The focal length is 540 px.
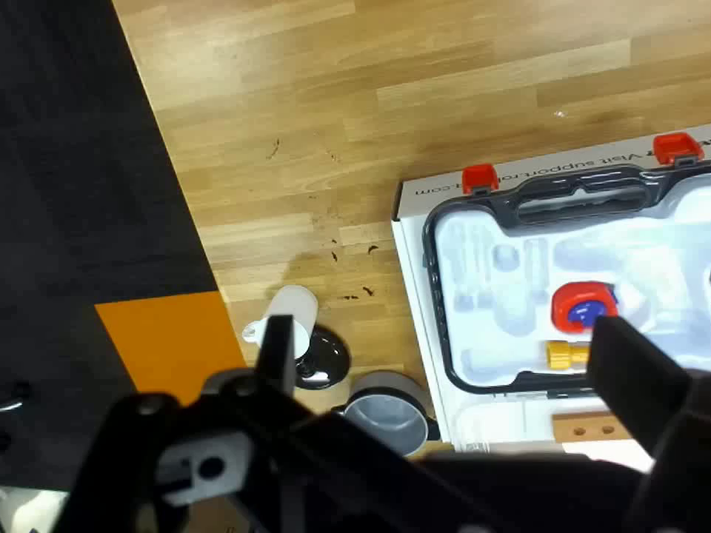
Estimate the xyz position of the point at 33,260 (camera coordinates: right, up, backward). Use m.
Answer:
(-1.148, 0.020, -1.914)

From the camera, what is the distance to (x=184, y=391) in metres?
2.126

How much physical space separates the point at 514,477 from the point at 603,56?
58.3 centimetres

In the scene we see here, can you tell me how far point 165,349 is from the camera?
6.657ft

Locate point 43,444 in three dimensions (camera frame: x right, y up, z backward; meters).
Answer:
(-1.436, -0.820, -2.466)

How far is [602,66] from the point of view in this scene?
57.1 cm

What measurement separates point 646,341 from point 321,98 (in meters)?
0.555

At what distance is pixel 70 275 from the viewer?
6.294 feet

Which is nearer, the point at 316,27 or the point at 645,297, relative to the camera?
the point at 645,297

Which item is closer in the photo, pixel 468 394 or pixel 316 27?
pixel 316 27

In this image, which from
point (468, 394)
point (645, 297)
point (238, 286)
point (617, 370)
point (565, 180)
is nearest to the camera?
point (617, 370)

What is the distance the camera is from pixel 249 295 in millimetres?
795

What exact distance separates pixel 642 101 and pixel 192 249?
1467 mm

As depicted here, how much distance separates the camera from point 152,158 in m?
1.637

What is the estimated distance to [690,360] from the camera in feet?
1.780

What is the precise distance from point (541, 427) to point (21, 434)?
2.570m

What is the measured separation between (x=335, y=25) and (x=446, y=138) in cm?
17.5

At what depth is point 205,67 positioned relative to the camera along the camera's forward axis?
0.641 m

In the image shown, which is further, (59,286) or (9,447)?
(9,447)

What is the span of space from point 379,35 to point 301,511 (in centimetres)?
57.6

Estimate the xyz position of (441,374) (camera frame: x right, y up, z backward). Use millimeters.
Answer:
(103, -131, -658)

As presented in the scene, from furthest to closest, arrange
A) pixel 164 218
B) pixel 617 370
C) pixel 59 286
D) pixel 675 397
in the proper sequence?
1. pixel 59 286
2. pixel 164 218
3. pixel 617 370
4. pixel 675 397

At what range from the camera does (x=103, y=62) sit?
1509 millimetres
